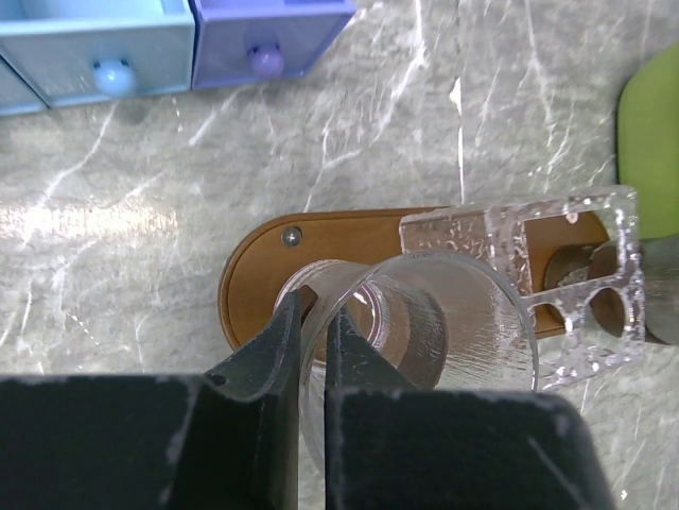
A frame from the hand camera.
### Guess how far the spot at (421, 239) is from the lens.
25.3 cm.

### The spot at (274, 257) — depth?
23.3 cm.

### What's the depth to the spot at (262, 190)?
25.8 cm.

